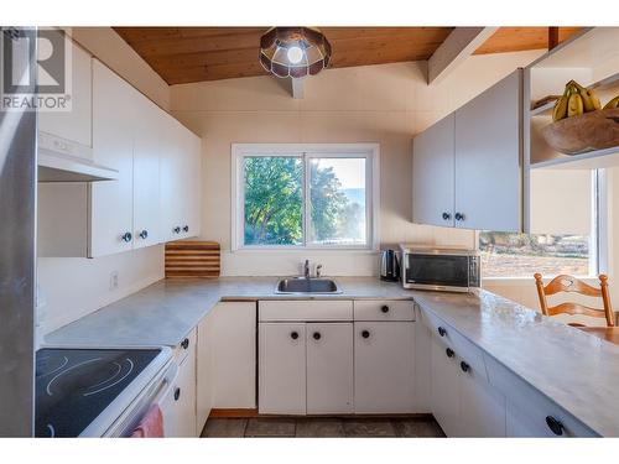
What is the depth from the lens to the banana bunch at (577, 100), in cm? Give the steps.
Edge pixels: (553, 107), (601, 107)
Real span across the view ≈ 17.9 cm
Apparent span = 601 − 553 = 48 px
Focal length ≈ 320 px
Distance from the camera = focal length × real span / apparent span = 320 × 17.9 / 48 = 119.3 cm
